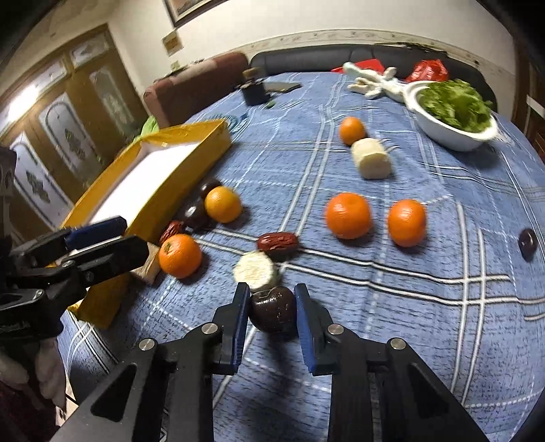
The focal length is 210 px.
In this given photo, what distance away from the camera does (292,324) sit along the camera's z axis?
0.359 feet

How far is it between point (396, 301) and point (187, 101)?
5.063 ft

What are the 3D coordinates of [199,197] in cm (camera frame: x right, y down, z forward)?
(-7.3, -3.9, 20.8)

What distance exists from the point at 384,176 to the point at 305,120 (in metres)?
0.170

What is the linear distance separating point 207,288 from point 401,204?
154 millimetres

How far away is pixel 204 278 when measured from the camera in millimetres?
158

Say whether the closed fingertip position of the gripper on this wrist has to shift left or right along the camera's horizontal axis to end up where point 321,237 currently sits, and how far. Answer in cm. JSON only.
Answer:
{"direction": "right", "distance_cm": 3.9}

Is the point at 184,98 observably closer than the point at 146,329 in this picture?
No

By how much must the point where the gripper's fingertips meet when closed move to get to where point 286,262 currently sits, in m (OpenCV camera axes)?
(0.012, -0.016, 0.022)

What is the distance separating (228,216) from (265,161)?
10.1cm

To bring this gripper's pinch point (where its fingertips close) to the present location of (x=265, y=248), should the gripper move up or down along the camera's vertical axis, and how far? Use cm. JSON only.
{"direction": "up", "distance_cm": 2.7}

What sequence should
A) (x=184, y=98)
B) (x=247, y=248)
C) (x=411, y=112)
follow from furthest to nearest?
(x=184, y=98) → (x=411, y=112) → (x=247, y=248)

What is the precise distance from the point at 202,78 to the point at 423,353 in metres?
1.687

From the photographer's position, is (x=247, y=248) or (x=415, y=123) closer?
(x=247, y=248)

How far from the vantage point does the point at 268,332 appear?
0.360 ft

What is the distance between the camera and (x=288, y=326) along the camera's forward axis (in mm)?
109

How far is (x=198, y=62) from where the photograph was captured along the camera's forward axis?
1099 millimetres

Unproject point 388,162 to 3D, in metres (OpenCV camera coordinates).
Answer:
(0.111, -0.068, 0.163)

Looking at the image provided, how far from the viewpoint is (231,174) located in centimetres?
24.2

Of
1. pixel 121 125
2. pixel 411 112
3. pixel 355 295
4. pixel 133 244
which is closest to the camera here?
pixel 133 244

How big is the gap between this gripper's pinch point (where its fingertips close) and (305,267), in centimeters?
3.2

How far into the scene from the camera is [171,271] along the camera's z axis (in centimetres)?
14.9

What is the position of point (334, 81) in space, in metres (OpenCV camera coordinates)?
(0.174, -0.407, 0.425)

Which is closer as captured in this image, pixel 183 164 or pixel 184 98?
pixel 183 164

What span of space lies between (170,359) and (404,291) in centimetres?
13.7

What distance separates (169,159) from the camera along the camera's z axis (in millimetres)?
320

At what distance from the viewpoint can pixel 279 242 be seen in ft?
0.478
